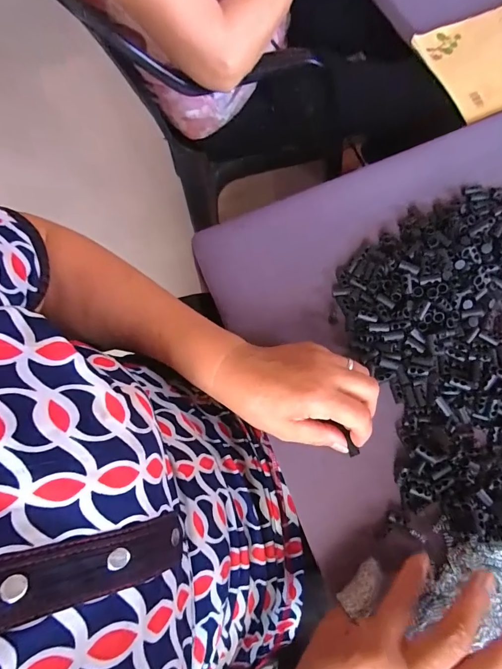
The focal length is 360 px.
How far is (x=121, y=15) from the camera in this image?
515 mm

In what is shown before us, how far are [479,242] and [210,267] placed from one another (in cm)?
25.9

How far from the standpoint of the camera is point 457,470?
26.8 centimetres

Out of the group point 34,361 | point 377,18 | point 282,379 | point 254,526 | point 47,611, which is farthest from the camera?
point 377,18

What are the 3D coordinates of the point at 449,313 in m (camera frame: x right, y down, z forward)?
(0.181, -0.017, 0.311)

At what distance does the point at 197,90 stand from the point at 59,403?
1.579 feet

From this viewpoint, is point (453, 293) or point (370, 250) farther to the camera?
point (370, 250)

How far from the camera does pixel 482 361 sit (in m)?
0.30

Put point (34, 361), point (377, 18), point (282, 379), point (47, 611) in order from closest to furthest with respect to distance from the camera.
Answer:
point (47, 611) → point (34, 361) → point (282, 379) → point (377, 18)

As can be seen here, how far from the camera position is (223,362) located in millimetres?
291

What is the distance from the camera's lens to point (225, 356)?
297mm

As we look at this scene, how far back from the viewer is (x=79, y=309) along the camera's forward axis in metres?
0.34

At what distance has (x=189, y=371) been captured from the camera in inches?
11.88

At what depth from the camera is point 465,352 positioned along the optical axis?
0.31 meters

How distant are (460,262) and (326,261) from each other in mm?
124

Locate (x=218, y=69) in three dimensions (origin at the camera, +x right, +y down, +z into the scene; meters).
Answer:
(-0.033, -0.324, 0.486)

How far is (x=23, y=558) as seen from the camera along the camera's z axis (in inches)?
6.68

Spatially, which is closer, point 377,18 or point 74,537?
point 74,537

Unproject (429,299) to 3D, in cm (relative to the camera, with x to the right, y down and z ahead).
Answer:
(16.3, -2.9, 31.4)

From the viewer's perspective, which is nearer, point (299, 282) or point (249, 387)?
point (249, 387)

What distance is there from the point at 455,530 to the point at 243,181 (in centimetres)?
69.9

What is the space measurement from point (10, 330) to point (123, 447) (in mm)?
87

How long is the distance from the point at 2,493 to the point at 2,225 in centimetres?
19.1
